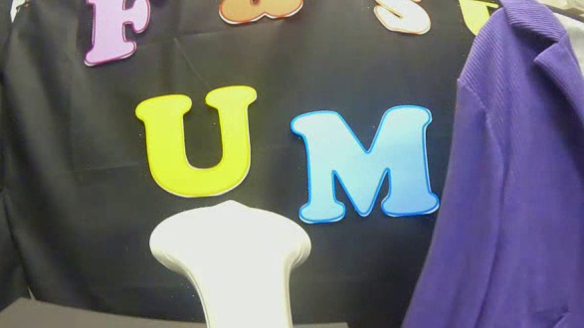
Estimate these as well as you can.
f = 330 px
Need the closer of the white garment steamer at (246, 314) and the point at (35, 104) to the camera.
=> the white garment steamer at (246, 314)
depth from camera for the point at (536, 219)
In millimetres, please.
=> 237 millimetres
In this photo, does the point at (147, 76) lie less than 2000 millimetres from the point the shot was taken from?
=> yep
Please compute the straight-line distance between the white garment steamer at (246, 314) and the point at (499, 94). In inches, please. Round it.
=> 12 inches
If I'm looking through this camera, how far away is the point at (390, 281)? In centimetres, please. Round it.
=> 80 centimetres
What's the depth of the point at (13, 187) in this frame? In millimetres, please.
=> 709 millimetres
